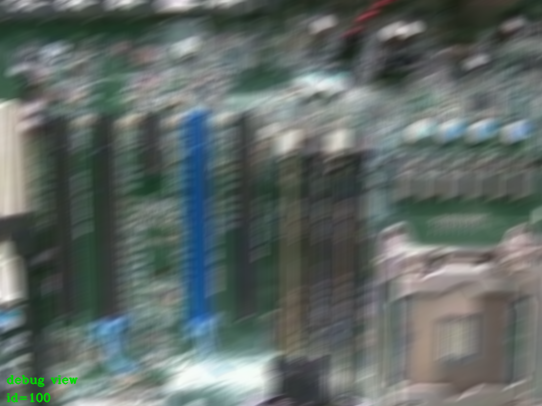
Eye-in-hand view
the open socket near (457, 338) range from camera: 20.0 cm
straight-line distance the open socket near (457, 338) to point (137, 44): 19.5 cm
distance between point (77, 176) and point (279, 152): 9.3 cm
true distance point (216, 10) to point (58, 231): 11.9 cm
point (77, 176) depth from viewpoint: 20.2 cm
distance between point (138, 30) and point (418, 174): 13.9 cm
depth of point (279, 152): 18.5 cm
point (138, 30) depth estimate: 20.2 cm
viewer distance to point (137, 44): 20.2 cm
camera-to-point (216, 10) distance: 19.5 cm
